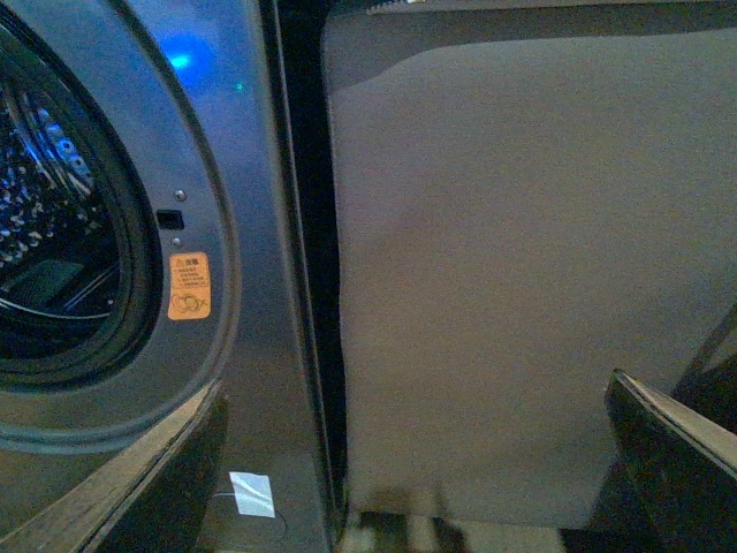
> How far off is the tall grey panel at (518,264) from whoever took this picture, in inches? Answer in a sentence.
Relative to the camera, the tall grey panel at (518,264) sits at a depth of 13.6 in.
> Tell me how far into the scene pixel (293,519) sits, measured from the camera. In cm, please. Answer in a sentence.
The distance from the camera to pixel (293,519) is 52.1 cm.
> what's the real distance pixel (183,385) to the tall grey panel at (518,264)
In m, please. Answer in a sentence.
Taking depth into account, pixel (183,385) and the tall grey panel at (518,264) are 0.315 m apart.
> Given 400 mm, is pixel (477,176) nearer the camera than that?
yes
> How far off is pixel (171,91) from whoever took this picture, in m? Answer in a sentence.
Relative to the camera, pixel (171,91) sits at a depth of 0.288 m.
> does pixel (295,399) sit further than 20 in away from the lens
no
